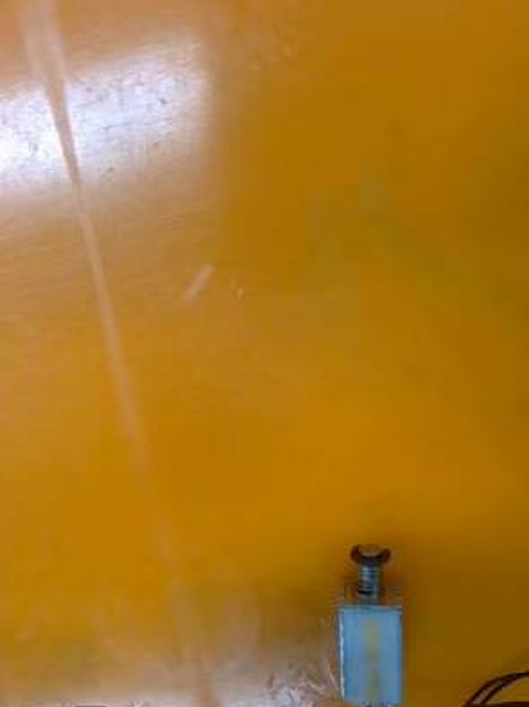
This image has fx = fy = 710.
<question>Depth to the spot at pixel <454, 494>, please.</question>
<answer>123 millimeters</answer>
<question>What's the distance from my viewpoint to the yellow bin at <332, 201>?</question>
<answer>115 millimeters</answer>
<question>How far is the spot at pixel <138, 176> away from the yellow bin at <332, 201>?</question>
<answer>32 millimeters</answer>
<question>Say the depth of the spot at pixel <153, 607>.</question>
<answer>134 millimeters</answer>
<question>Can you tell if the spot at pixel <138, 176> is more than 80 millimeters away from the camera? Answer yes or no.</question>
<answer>Yes</answer>
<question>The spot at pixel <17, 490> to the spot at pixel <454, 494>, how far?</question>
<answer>80 millimeters</answer>
